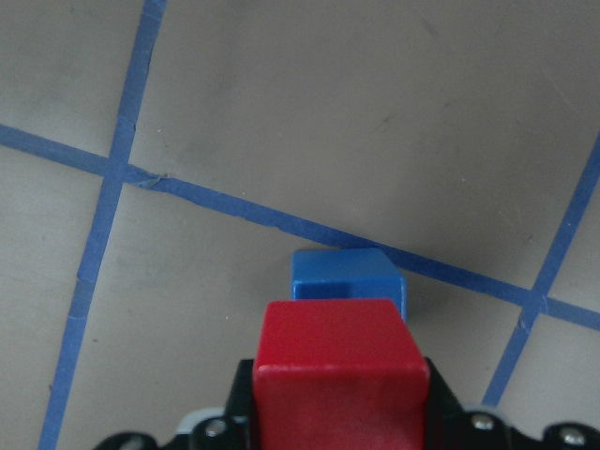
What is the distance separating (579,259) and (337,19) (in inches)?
7.18

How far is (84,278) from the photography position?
23.3cm

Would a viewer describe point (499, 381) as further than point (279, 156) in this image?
Yes

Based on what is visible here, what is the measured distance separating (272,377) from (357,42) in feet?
0.539

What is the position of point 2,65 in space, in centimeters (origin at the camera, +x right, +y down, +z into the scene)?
(-14.6, -7.8, 21.1)

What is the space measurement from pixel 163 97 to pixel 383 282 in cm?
13.9

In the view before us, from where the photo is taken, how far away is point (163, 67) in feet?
0.701

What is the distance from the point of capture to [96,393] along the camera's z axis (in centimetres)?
24.6

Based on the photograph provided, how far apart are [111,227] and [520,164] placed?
217mm

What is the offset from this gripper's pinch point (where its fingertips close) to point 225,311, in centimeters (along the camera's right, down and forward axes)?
(-5.4, -1.0, 7.8)

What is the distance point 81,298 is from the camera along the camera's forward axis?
23.5 cm

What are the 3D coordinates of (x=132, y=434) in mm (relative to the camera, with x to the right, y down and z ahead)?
(-41, 51, 106)

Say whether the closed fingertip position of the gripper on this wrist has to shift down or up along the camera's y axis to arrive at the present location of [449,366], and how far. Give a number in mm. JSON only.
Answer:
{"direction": "down", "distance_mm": 23}

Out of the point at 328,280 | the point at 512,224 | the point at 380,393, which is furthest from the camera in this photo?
the point at 512,224

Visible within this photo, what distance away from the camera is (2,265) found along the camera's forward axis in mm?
230

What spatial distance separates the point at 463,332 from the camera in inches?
9.66

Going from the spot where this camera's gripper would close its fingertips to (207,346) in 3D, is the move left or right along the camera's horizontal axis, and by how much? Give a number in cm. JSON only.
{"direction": "left", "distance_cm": 6.4}

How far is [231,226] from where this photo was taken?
0.230 metres

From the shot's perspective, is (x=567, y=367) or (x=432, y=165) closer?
(x=432, y=165)

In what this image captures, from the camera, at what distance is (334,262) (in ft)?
0.684

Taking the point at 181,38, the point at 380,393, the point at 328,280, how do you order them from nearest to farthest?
the point at 380,393
the point at 328,280
the point at 181,38

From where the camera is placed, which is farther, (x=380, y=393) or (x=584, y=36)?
(x=584, y=36)

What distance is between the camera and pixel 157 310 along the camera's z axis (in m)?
0.237

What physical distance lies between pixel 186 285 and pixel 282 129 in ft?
0.320

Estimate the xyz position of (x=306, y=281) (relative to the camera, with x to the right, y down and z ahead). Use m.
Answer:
(0.002, 0.024, 0.186)

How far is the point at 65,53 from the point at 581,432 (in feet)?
0.816

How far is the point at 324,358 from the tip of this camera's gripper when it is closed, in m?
0.035
